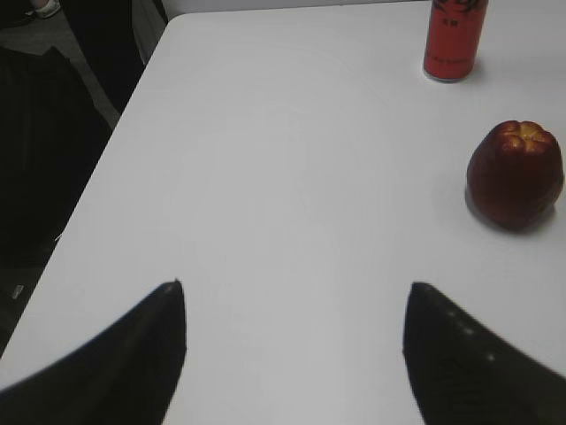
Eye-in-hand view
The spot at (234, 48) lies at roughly 22 inches from the camera.
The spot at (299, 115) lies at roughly 19 inches from the camera.
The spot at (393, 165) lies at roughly 16 inches from the camera.
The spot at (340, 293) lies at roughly 14 inches from the camera.
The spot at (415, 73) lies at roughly 20 inches from the camera.
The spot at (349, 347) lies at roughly 13 inches from the camera.
